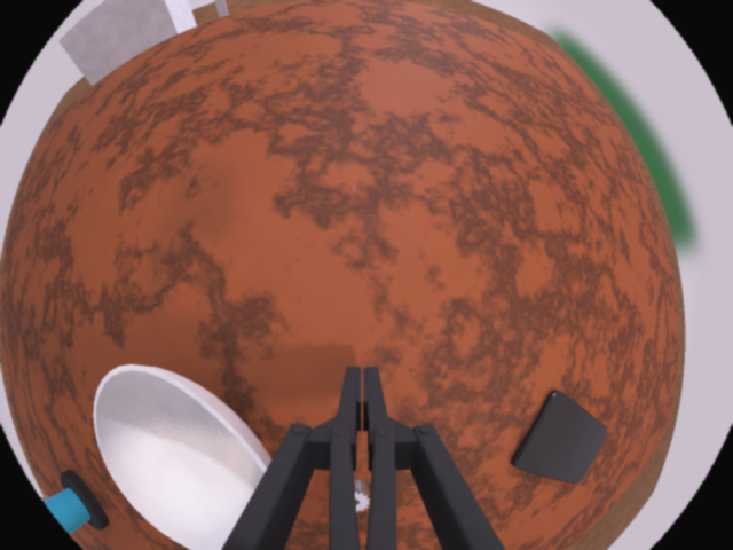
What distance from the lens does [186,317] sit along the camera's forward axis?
13.0 centimetres

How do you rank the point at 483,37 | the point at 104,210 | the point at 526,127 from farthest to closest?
the point at 483,37 > the point at 526,127 > the point at 104,210

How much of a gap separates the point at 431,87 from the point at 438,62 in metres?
0.067

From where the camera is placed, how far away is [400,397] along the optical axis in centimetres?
13.7

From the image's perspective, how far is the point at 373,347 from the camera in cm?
14.1

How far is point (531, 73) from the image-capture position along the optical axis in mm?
240

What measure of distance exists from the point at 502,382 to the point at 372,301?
0.364 ft

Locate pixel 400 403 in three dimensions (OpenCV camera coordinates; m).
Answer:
(0.021, 0.080, 0.136)

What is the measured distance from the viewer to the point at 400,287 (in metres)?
0.150

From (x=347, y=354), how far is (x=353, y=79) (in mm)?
236

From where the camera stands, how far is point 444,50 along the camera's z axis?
0.702ft

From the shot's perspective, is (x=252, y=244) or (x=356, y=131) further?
(x=356, y=131)

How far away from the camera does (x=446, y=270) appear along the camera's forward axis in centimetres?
15.5

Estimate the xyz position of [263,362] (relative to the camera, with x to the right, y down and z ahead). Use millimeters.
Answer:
(-61, 53, 132)

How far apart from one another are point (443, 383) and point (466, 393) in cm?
2.0

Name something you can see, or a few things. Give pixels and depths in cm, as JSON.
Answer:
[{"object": "bowl", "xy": [180, 453], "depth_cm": 10.6}, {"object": "phone", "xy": [560, 440], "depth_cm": 13.3}, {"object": "gear", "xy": [361, 494], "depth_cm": 10.7}]

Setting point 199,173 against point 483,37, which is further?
point 483,37

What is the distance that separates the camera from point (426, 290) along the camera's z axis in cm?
15.1
